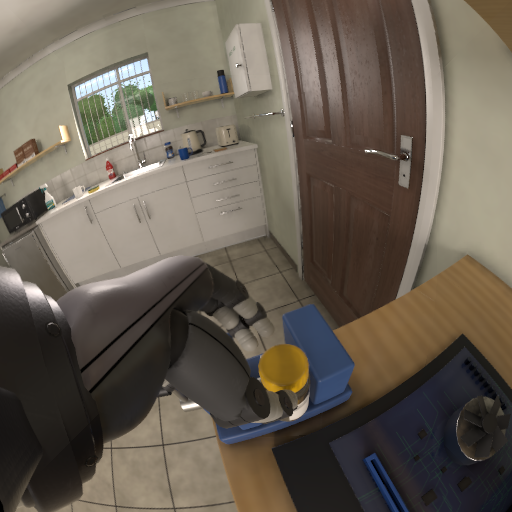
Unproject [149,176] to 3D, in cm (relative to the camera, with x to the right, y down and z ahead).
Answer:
(-84.6, -63.1, 162.7)

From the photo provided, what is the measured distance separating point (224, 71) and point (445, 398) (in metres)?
2.64

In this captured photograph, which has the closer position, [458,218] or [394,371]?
[394,371]

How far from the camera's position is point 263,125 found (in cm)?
146.7

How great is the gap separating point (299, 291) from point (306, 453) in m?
1.43

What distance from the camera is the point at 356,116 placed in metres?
0.63

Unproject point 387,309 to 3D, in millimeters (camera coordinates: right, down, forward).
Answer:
(217, 88, 332)

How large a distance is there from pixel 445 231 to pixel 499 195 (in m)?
0.19

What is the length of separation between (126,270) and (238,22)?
7.904 feet

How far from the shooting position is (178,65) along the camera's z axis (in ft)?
5.31

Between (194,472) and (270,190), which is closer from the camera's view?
(194,472)

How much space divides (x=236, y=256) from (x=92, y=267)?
1.42 m

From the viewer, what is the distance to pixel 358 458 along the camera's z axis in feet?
0.52

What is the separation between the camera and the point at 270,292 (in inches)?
64.09

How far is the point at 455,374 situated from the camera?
196 millimetres

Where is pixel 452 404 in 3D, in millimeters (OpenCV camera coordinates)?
(241, 182, 167)

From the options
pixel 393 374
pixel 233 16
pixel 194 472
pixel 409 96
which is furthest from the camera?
pixel 233 16

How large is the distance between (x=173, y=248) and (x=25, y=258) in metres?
1.60

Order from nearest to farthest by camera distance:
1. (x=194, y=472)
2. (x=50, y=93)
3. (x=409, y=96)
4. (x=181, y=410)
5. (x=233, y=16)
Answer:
1. (x=409, y=96)
2. (x=194, y=472)
3. (x=181, y=410)
4. (x=233, y=16)
5. (x=50, y=93)

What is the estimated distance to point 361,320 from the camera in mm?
328

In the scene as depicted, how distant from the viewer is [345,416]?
214 mm

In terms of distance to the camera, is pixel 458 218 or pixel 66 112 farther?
pixel 66 112

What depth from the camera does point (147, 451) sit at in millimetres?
766
